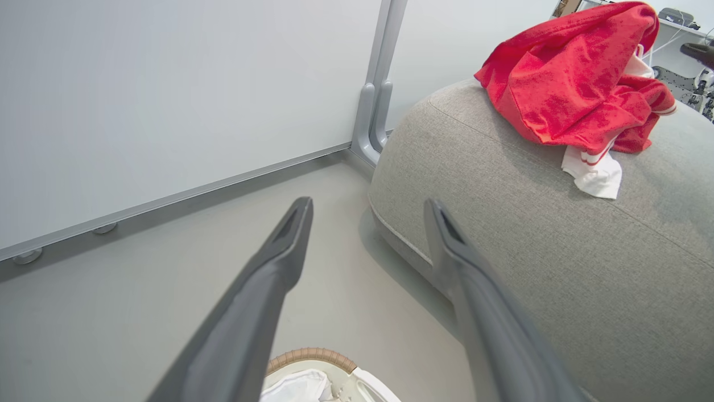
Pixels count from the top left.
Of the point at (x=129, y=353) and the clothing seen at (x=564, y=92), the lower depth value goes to the clothing seen at (x=564, y=92).
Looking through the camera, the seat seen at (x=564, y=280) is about 12 inches away.
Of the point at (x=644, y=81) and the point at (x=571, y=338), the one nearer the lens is the point at (x=644, y=81).
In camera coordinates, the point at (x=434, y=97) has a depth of 17 inches.
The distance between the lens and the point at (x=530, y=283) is 13 inches.
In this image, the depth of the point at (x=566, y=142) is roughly 11 inches.
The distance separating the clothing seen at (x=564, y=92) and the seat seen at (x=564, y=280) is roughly 8 inches.
